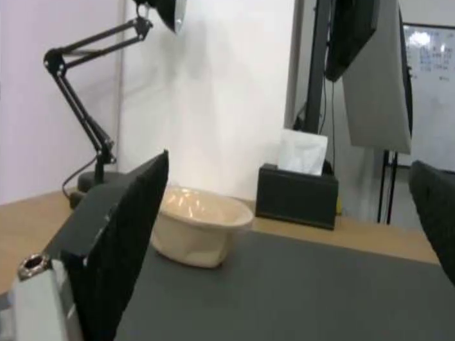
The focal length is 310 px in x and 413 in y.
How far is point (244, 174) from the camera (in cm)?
96.5
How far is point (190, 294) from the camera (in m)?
0.409
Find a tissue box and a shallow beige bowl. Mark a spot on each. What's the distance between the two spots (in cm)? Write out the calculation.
Tissue box: at (293, 197), depth ≈ 78.1 cm
Shallow beige bowl: at (198, 223), depth ≈ 43.6 cm
Difference in the image plane ≈ 16.6 cm
Depth difference = 78.1 - 43.6 = 34.5 cm
Distance = sqrt(difference in the image plane^2 + depth difference^2) = sqrt(16.6^2 + 34.5^2) = 38.3 cm
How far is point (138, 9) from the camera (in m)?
0.824
